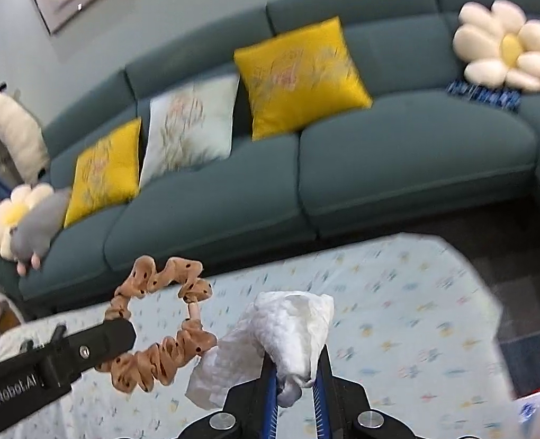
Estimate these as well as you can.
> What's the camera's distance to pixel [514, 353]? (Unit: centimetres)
Approximately 60.5 cm
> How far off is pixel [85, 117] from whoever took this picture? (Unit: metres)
Approximately 1.495 m
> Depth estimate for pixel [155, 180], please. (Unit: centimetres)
Approximately 121.0 cm
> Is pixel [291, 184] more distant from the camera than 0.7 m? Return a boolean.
True
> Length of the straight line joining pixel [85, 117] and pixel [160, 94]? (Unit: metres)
Approximately 0.485 m
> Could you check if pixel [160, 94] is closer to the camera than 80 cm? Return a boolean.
False
